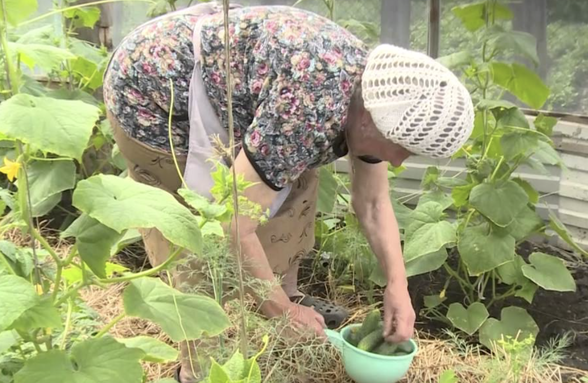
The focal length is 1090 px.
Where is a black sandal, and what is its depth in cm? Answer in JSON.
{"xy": [324, 310], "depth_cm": 275.3}
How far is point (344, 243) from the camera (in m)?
3.019
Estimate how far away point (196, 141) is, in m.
2.236
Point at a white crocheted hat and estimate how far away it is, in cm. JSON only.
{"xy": [417, 102], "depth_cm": 206.7}
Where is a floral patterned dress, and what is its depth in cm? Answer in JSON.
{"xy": [264, 79], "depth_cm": 214.9}
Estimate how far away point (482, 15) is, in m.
2.820
